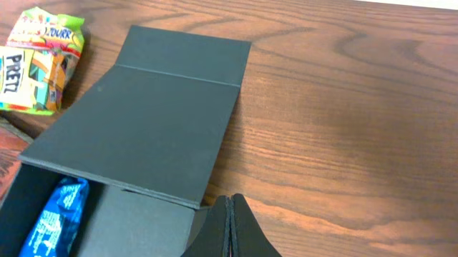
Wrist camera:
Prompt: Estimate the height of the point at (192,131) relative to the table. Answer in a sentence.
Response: Its height is 4.5 centimetres.

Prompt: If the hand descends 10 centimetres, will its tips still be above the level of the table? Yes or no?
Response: Yes.

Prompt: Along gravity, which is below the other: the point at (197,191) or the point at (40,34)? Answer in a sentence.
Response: The point at (40,34) is lower.

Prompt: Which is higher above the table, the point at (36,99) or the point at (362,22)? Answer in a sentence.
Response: The point at (36,99) is higher.

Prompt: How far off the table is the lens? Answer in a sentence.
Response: The camera is at 30.1 centimetres.

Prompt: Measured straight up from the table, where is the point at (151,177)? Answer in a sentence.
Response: It's 7.5 centimetres up.

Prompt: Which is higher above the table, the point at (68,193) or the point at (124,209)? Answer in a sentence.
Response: The point at (68,193) is higher.

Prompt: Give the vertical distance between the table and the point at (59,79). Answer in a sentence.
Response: It's 3.2 centimetres up.

